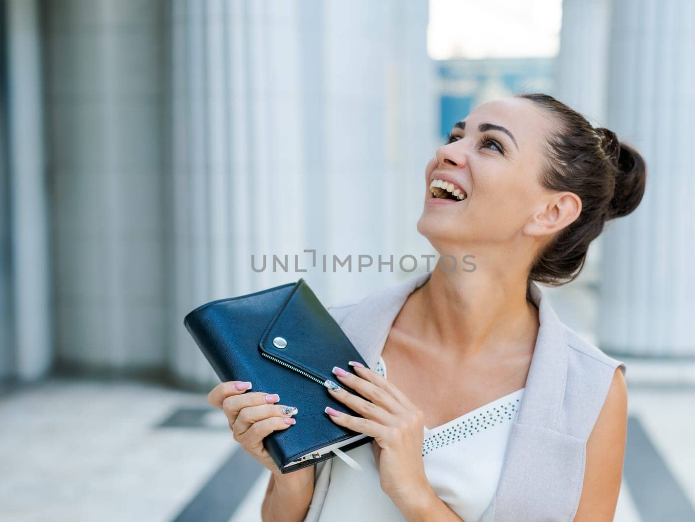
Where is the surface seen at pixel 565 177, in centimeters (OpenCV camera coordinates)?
(46, -18, 153)

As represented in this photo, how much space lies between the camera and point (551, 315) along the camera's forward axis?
1.59 metres

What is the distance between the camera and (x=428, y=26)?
13910 mm

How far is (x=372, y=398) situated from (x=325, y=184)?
438 centimetres

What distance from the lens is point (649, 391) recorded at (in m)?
5.70

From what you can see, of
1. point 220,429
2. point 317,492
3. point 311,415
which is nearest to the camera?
point 311,415

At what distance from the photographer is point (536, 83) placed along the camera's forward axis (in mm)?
15058

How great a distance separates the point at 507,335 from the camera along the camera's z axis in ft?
5.29

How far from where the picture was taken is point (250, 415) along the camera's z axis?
1.24 meters

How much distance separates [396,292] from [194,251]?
4.09 m

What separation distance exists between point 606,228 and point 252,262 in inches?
152

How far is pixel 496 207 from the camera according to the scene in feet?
4.86

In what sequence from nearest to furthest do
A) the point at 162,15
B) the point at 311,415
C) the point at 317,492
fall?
the point at 311,415, the point at 317,492, the point at 162,15

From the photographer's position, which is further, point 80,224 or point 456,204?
point 80,224

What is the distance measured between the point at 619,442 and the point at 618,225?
5168 millimetres

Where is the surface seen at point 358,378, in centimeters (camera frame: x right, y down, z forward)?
(2, 21, 134)

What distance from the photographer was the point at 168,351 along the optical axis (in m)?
6.04

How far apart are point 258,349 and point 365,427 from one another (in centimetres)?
24

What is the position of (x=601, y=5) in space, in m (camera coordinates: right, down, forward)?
(4.51, -4.54, 12.88)

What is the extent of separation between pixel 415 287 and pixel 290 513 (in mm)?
588

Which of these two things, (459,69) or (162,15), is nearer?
(162,15)

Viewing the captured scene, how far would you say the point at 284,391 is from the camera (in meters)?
1.30

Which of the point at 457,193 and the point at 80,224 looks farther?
the point at 80,224
